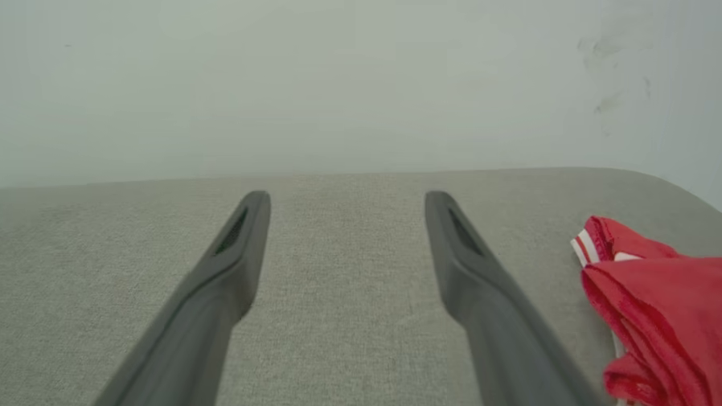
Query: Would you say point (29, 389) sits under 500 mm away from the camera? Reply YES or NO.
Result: YES
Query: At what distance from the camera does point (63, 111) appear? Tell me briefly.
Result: The range from the camera to point (63, 111) is 653 mm.
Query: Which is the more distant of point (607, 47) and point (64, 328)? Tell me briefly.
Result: Checking point (607, 47) against point (64, 328), the farther from the camera turns out to be point (607, 47).
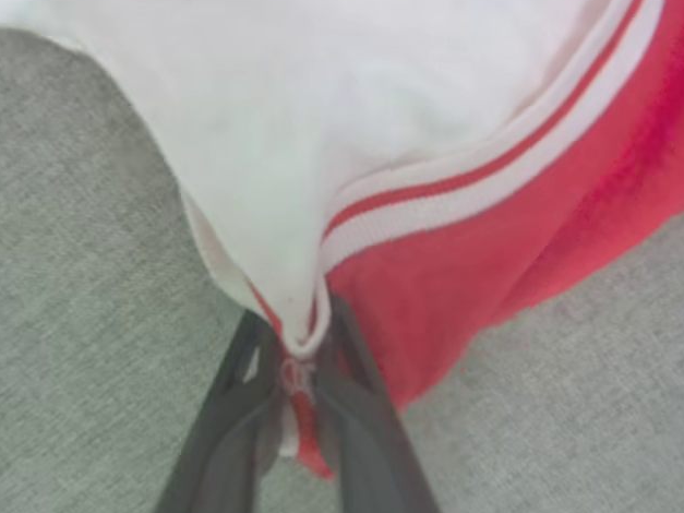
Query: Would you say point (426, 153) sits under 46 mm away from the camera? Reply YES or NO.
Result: NO
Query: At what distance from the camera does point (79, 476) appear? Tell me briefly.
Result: The range from the camera to point (79, 476) is 123 mm.
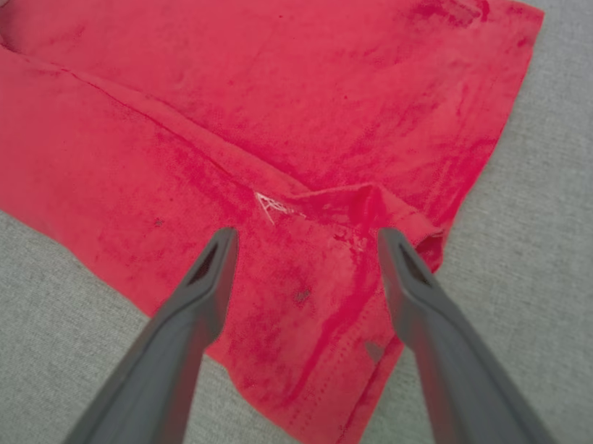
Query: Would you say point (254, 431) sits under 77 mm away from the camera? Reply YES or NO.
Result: NO
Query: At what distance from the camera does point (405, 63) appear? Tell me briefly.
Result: The range from the camera to point (405, 63) is 189 mm.
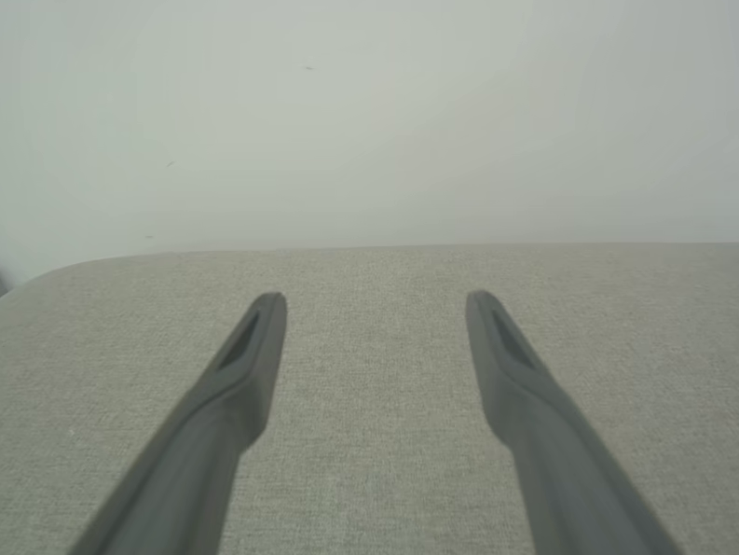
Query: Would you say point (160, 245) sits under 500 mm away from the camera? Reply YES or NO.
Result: NO
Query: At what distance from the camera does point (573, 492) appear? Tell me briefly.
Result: The range from the camera to point (573, 492) is 61 mm.
